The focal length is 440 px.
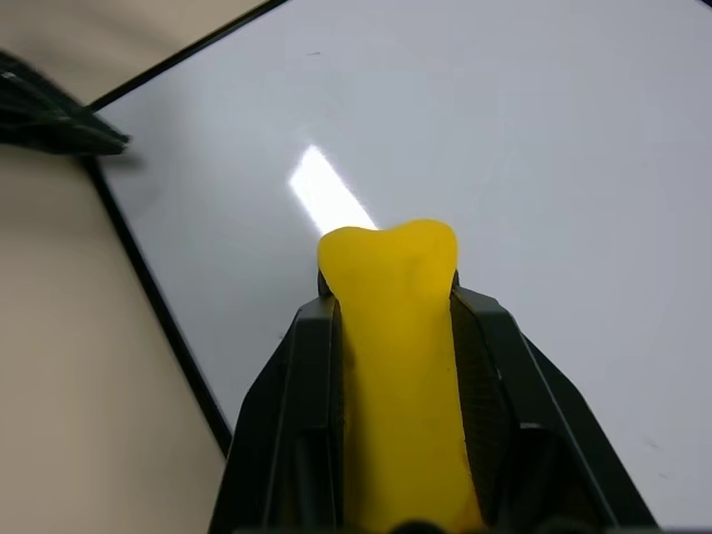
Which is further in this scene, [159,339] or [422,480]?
[159,339]

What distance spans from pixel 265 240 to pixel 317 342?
5.5 centimetres

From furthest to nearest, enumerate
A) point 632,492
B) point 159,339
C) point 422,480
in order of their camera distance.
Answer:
1. point 159,339
2. point 422,480
3. point 632,492

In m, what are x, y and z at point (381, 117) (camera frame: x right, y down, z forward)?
(0.009, -0.046, 0.136)

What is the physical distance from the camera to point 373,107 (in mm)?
137

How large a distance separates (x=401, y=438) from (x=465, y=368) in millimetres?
18

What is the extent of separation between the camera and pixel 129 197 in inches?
5.16

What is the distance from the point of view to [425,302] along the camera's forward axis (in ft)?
0.313

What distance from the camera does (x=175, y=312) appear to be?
11.6cm

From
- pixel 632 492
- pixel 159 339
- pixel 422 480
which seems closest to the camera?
pixel 632 492

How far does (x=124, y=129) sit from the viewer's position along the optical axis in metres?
0.139

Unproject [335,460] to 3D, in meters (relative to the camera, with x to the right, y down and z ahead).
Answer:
(-0.002, 0.028, 0.064)

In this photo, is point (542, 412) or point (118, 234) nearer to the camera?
point (542, 412)

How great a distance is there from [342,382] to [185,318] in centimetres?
5.4

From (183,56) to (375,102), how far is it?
0.069 metres

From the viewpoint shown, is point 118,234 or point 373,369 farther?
point 118,234

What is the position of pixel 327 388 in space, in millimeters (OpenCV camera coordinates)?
(-3, 18, 66)

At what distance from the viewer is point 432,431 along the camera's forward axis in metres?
0.084

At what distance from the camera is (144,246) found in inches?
4.93

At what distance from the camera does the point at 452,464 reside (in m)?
0.082

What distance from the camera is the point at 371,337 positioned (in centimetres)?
9.3

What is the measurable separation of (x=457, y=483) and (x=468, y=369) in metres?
0.021

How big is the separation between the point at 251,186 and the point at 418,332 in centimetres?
6.9
